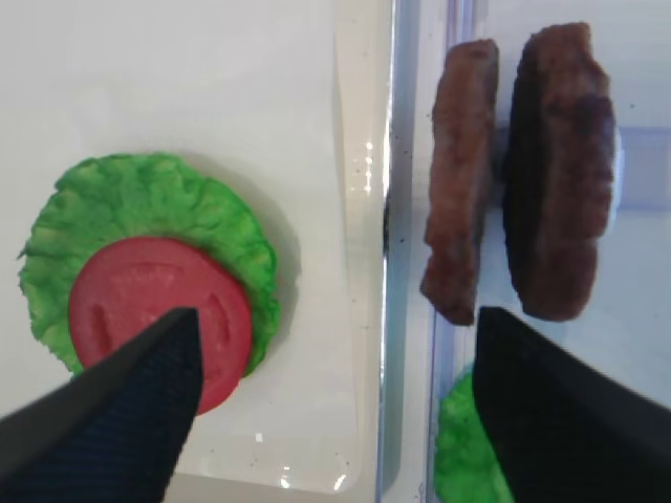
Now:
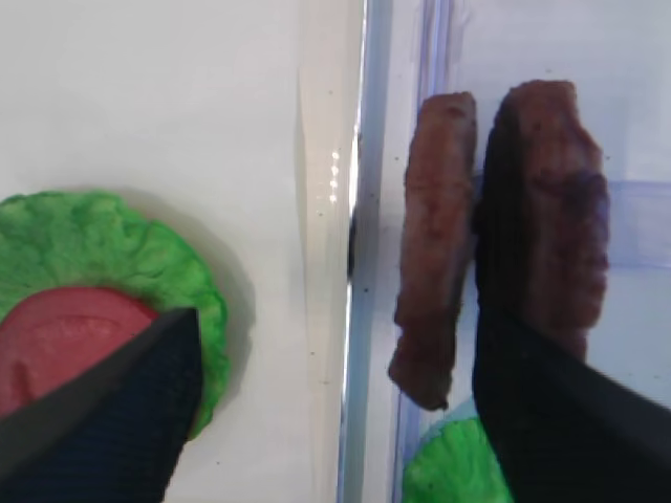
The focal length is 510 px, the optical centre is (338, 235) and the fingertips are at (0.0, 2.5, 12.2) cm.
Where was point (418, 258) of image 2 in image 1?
[444, 183]
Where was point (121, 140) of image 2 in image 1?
[178, 107]
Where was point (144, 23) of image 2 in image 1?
out of view
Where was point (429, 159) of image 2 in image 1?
[454, 96]
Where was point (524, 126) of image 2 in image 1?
[542, 64]
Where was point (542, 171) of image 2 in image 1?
[555, 97]
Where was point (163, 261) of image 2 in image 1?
[218, 214]
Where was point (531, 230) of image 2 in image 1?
[545, 152]
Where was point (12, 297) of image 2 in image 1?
[88, 249]
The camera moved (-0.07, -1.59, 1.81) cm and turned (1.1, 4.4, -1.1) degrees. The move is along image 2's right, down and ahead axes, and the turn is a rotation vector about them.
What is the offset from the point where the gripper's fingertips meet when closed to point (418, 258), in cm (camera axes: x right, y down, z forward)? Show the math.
Match in image 1: (444, 183)
Lens distortion: small
Without the rotation = (444, 183) rotated by (-1.1, -4.4, 1.1) degrees = (404, 195)
Disparity in y = 195 - 258 = -63 px
Pixels from centre = 195 - 235 = -40 px
Depth = (focal length * move down - pixels from centre * move ahead) / disparity = (510 * (-1.59) - (-40) * 1.81) / (-63) = (-810.9 - (-72.4)) / (-63) = -738.5 / (-63) = 11.7 cm
Right of the camera = (x - centre x) * depth / focal length = (418 - 338) * 11.7 / 510 = 1.8 cm
Down from the camera = (y - centre y) * depth / focal length = (258 - 235) * 11.7 / 510 = 0.5 cm
From the fingertips = (right, down, depth) - fingertips = (1.8, 0.5, 11.7) - (0.0, 2.5, 12.2) = (1.8, -2.0, -0.5) cm
Between the fingers? no
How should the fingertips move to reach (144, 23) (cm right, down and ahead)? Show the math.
Match in image 1: out of view, so can't triangulate
Depth by eye ≈ 20.6 cm
Right of the camera = (x - centre x) * depth / focal length = (144 - 338) * 20.6 / 510 = -7.8 cm
Down from the camera = (y - centre y) * depth / focal length = (23 - 235) * 20.6 / 510 = -8.6 cm
From the fingertips = (right, down, depth) - fingertips = (-7.8, -8.6, 20.6) - (0.0, 2.5, 12.2) = (-7.8, -11.1, 8.4) cm
Between the fingers? no
